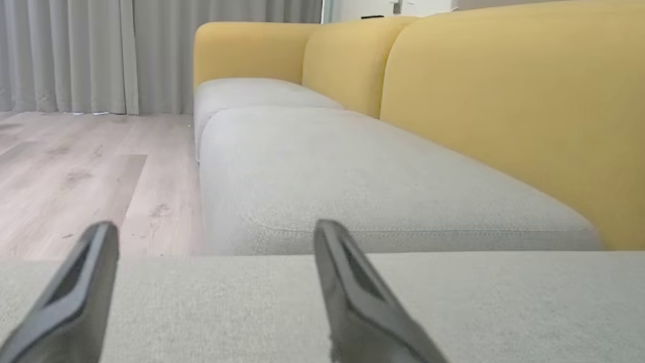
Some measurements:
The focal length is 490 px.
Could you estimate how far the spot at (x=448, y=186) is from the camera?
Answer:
It's roughly 33.7 in from the lens.
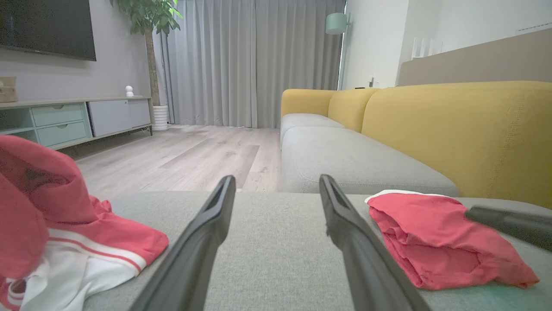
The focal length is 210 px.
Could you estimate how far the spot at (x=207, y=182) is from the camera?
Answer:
It's roughly 57.0 in from the lens.
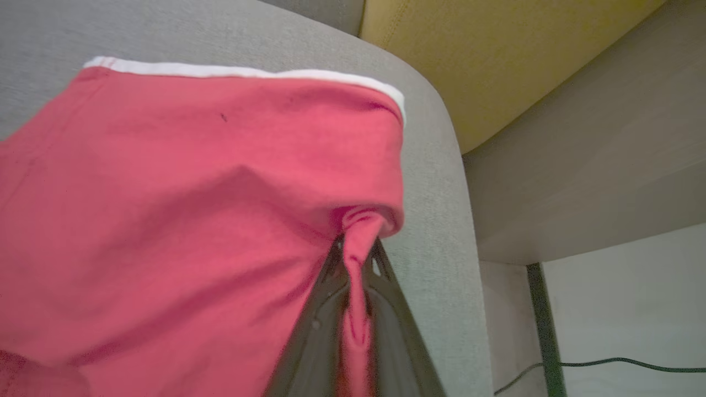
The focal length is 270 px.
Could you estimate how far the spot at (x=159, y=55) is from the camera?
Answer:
It's roughly 7.4 in from the lens.
